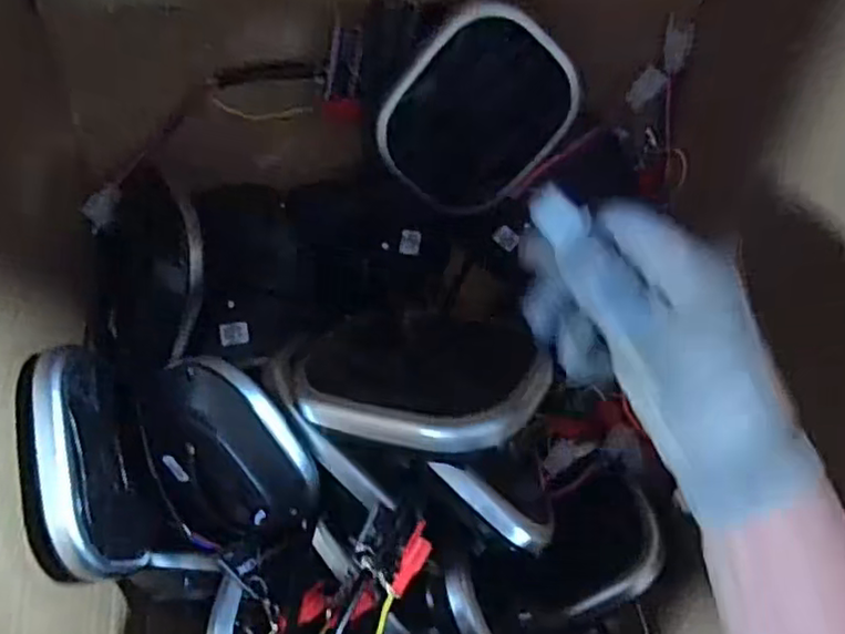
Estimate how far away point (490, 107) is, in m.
0.491
